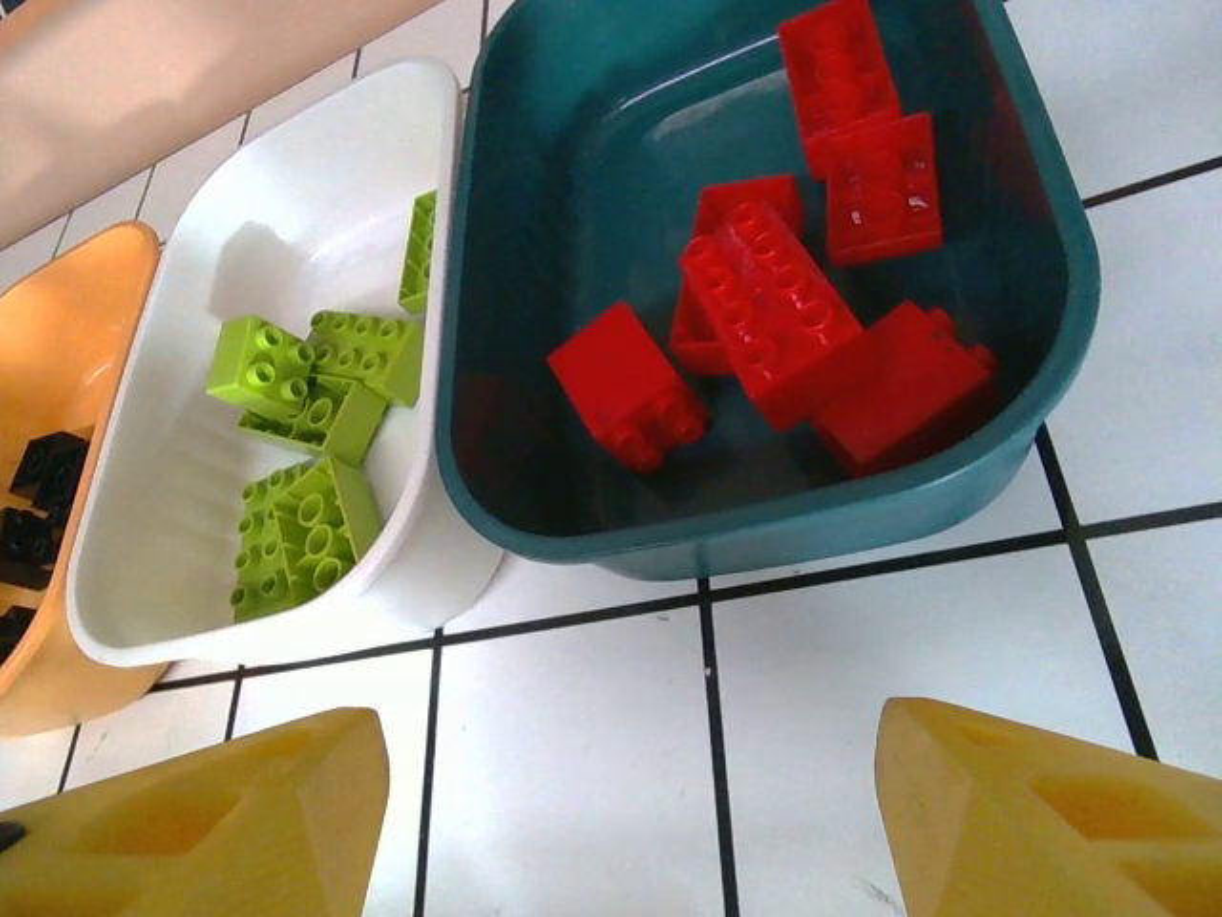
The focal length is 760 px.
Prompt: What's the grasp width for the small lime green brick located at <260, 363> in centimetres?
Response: About 3.8 cm.

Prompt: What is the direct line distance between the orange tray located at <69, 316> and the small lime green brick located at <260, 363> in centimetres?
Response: About 21.5 cm.

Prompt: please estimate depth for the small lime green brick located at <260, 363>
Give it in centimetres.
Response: About 29.3 cm.

